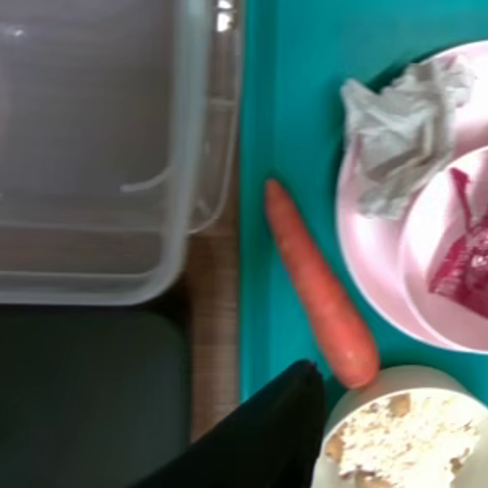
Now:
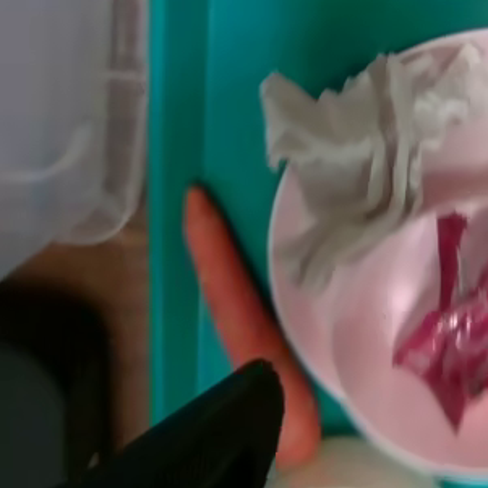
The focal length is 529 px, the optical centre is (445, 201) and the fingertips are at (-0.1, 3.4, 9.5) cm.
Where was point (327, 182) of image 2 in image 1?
[389, 148]
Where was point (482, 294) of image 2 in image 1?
out of view
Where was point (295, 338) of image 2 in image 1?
[358, 284]
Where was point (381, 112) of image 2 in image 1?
[427, 94]
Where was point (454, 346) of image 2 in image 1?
[472, 267]
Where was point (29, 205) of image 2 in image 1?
[141, 208]
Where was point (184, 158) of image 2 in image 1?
[262, 161]
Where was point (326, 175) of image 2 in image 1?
[388, 144]
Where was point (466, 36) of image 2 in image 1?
[458, 49]
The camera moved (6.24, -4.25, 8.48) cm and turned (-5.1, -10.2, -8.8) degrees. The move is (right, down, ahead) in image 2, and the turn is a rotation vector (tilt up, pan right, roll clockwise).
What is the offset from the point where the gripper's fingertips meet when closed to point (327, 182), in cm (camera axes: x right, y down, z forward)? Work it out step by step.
Same point in image 1: (389, 148)
Lens distortion: small
Without the rotation = (389, 148) rotated by (5.1, 10.2, 8.8) degrees = (496, 99)
Disparity in x = 496 - 327 = 169 px
Pixels from centre = 496 - 445 = 51 px
Depth = (focal length * move right - pixels from centre * move ahead) / disparity = (529 * 6.24 - 51 * 8.48) / 169 = (3300.96 - 432.48) / 169 = 2868.48 / 169 = 17.0 cm
Right of the camera = (x - centre x) * depth / focal length = (327 - 445) * 17.0 / 529 = -3.8 cm
Down from the camera = (y - centre y) * depth / focal length = (182 - 201) * 17.0 / 529 = -0.6 cm
Offset = (right, down, depth) - fingertips = (-3.8, -0.6, 17.0) - (-0.1, 3.4, 9.5) = (-3.7, -4.0, 7.5) cm
Would the fingertips close on that exact spot? no
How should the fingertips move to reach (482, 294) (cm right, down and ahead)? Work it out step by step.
Same point in image 1: out of view, so can't triangulate
Depth ≈ 19.8 cm
Right of the camera = (x - centre x) * depth / focal length = (482 - 445) * 19.8 / 529 = 1.4 cm
Down from the camera = (y - centre y) * depth / focal length = (294 - 201) * 19.8 / 529 = 3.5 cm
Offset = (right, down, depth) - fingertips = (1.4, 3.5, 19.8) - (-0.1, 3.4, 9.5) = (1.5, 0.1, 10.3) cm
Would the fingertips close on that exact spot? no
